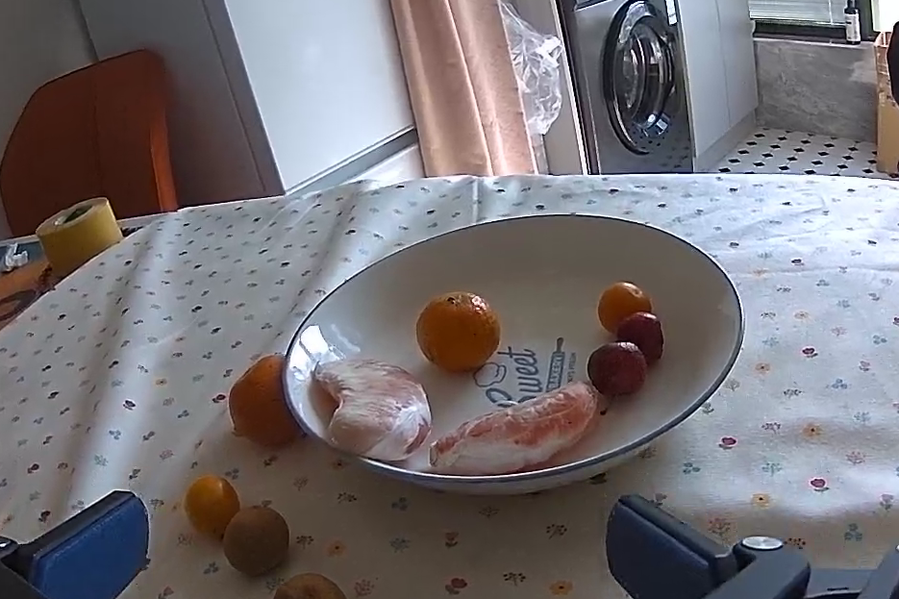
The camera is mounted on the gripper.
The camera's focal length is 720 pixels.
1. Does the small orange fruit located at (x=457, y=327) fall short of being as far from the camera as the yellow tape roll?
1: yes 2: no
1
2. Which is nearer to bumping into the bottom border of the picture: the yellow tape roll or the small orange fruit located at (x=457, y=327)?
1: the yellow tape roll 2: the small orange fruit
2
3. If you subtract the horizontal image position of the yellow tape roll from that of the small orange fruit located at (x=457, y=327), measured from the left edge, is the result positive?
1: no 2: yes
2
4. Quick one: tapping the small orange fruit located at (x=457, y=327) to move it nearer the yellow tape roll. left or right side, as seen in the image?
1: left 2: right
2
